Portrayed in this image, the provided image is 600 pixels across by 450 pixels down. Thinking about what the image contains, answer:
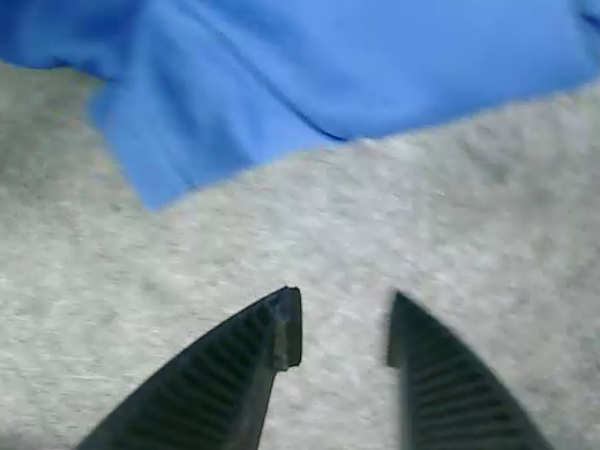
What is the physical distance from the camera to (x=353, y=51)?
179 millimetres

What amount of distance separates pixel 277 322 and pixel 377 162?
94 mm

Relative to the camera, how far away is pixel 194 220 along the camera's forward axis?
0.210 m

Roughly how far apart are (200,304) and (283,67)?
0.347 ft

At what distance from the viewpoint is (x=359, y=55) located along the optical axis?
0.179 m

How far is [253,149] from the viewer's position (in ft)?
0.644

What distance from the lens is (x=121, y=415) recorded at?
88 mm

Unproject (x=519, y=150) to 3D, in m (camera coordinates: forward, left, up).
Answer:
(0.189, -0.082, 0.028)

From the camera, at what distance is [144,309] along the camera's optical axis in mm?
229

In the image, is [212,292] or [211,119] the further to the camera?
[212,292]

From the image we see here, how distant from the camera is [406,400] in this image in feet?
0.305

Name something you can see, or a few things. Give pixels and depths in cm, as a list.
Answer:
- blue shirt (338, 36): 17.7 cm

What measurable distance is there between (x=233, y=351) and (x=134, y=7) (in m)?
0.127

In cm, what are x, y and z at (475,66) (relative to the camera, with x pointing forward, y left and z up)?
(17.8, -6.1, 5.5)

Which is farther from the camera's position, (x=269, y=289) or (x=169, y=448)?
(x=269, y=289)

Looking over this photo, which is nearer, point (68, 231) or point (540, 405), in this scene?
point (68, 231)

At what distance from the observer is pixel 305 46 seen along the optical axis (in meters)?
0.180

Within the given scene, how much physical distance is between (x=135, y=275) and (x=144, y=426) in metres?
0.143
